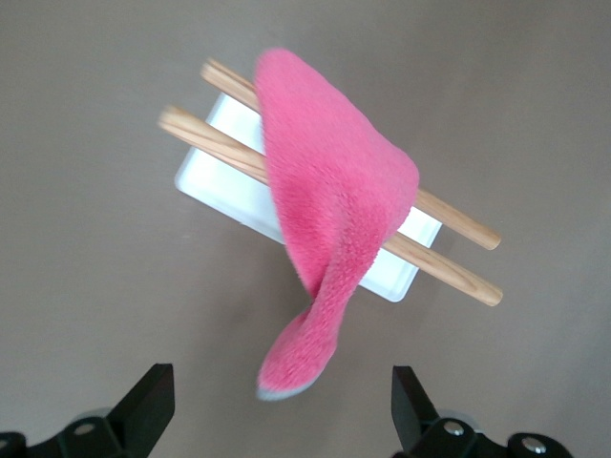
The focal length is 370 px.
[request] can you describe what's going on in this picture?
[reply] a pink fuzzy cloth is draped over two parallel wooden rods, with a white rectangular piece beneath them. it all sits on a plain grayish-brown surface. two black gripper fingers poke in at the bottom of the view.
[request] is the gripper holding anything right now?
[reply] no, its two black fingers are open and not touching anything.
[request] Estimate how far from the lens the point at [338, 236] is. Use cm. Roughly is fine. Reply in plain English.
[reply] The point at [338, 236] appears at a camera distance of 21 cm.
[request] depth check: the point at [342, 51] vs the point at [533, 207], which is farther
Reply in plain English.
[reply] Ranking the point at [342, 51] and the point at [533, 207] by depth, the farther comes out as the point at [533, 207].
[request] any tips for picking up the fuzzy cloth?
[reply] pinch a loose fold of it and lift gently straight up so you don't drag whatever is underneath.
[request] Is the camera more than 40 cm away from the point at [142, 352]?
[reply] no
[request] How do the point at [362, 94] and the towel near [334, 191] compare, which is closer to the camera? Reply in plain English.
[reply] Weighing the point at [362, 94] against the towel near [334, 191] for camera distance, the nearer is the towel near [334, 191].
